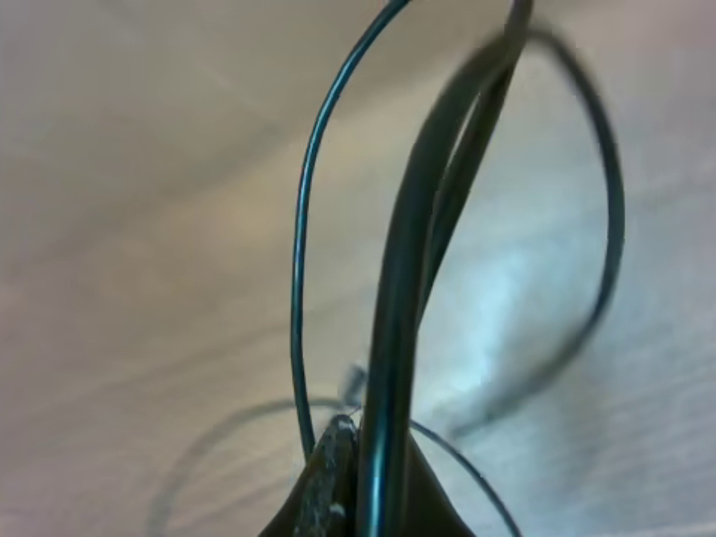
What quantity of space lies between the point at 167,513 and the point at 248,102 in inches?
14.79

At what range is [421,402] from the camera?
0.380 meters

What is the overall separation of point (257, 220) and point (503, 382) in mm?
264

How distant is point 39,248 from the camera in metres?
0.516

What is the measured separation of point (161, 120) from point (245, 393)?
0.787 ft

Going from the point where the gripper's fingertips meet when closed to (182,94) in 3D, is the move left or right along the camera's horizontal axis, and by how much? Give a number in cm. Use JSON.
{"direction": "left", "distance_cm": 13.1}

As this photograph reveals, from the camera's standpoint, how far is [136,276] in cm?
50.9

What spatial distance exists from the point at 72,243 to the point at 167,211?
114 millimetres

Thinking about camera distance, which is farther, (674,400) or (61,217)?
(61,217)

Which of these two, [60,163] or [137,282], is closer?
[60,163]

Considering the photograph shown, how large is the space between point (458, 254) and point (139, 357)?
333 millimetres

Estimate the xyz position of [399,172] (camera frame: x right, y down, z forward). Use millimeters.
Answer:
(35, -82, 414)

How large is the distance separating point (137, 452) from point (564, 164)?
466mm

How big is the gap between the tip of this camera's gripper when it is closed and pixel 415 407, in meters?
0.298

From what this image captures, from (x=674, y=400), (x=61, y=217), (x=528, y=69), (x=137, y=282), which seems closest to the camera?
(x=674, y=400)

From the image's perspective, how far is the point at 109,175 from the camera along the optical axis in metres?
0.426

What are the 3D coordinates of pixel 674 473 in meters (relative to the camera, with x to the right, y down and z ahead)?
(0.210, 0.136, 0.310)

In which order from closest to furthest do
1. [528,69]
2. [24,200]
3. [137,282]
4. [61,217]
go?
[528,69] → [24,200] → [61,217] → [137,282]

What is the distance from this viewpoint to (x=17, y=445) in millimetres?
540

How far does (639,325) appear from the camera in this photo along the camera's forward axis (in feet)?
1.081

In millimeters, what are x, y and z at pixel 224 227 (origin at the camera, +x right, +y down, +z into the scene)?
(-129, -40, 476)

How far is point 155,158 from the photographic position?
42.0 centimetres

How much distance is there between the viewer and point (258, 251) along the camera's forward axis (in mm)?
457

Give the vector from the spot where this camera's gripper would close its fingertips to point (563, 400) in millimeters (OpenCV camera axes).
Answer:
(143, 61, 247)

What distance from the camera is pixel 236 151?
17.39 inches

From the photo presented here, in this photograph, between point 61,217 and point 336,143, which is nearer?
point 336,143

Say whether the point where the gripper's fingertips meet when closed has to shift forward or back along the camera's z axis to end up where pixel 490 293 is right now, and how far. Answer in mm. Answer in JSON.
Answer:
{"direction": "forward", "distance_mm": 276}
